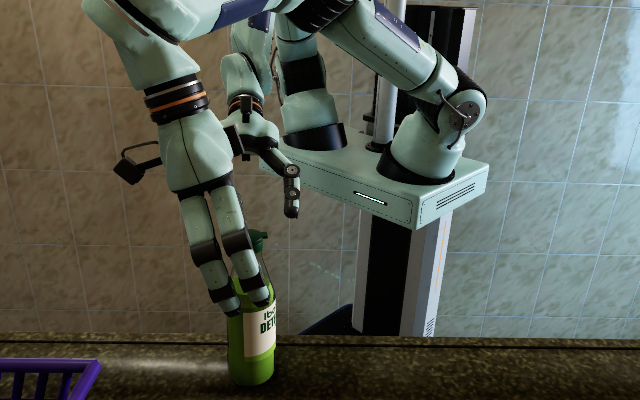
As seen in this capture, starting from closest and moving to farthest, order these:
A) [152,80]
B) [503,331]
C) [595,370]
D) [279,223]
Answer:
[152,80] < [595,370] < [279,223] < [503,331]

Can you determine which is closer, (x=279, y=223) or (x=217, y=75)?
(x=217, y=75)

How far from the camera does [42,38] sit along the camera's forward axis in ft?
5.014

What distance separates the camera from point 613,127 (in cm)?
168.7

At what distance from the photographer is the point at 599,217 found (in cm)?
182.7

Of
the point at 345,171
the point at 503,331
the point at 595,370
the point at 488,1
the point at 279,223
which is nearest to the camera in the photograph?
the point at 595,370

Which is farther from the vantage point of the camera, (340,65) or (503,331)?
(503,331)

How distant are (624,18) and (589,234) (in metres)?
0.784

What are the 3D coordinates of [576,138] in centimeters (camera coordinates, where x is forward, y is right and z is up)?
(169.9, 90.9, 21.8)

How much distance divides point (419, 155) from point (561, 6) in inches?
36.26

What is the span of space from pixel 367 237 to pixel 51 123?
1.138m

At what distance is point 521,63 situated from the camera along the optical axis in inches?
62.70

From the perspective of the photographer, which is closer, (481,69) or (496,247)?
(481,69)

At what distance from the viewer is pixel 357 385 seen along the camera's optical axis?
57.9 cm

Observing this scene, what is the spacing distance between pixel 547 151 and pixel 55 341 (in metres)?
1.631

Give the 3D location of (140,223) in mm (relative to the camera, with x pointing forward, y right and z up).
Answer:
(1793, -671, -88)

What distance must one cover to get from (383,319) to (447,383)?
3.240 ft

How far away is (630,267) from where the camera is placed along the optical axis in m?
1.919

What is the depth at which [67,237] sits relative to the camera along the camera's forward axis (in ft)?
5.933

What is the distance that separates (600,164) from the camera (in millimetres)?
1741

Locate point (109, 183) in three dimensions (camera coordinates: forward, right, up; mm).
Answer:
(1728, -758, 59)

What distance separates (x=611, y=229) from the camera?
1848mm

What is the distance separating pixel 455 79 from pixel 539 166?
97.5 centimetres
